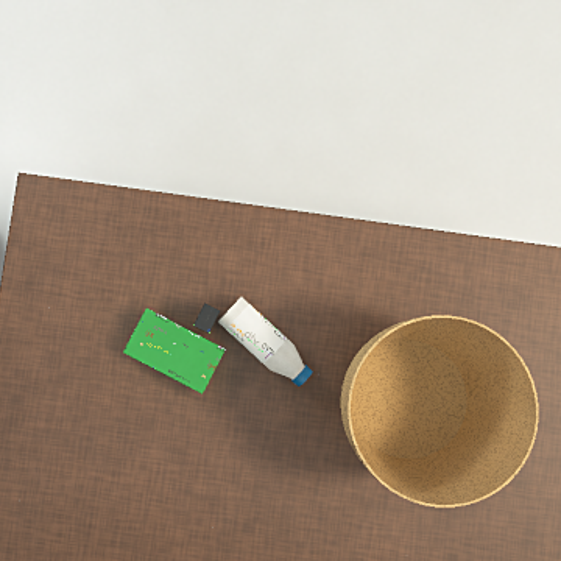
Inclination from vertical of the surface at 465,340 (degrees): 11
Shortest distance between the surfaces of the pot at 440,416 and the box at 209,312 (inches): 7
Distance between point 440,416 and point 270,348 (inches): 11
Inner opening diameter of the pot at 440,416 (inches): 9
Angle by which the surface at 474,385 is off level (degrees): 71
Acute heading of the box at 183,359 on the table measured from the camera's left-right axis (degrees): 27
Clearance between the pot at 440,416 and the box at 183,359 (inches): 7
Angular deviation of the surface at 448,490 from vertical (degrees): 5
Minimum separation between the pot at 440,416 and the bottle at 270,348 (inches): 2
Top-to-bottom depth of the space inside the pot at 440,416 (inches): 7
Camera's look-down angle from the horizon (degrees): 84
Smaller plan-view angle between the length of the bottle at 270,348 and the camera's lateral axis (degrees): 42
